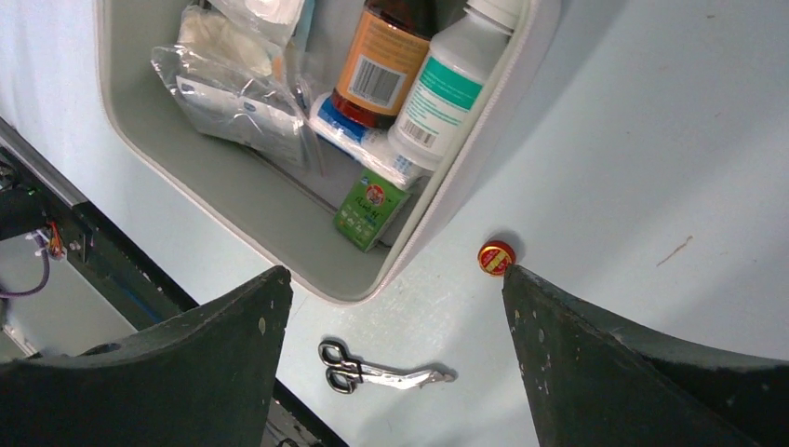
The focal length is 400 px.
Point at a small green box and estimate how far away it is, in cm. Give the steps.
Location: (373, 202)
Endpoints: (347, 196), (389, 224)
Size in pixels = sqrt((389 - 347)**2 + (224 - 196)**2) = 50 px
Real size ~ 3.7 cm
Distance = focal length * real size / size in pixels = 400 * 3.7 / 50 = 29.6 cm
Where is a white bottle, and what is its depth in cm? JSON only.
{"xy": [469, 46], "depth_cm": 20.0}
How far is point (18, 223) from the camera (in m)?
0.53
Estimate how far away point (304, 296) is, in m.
0.40
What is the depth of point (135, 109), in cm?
29.9
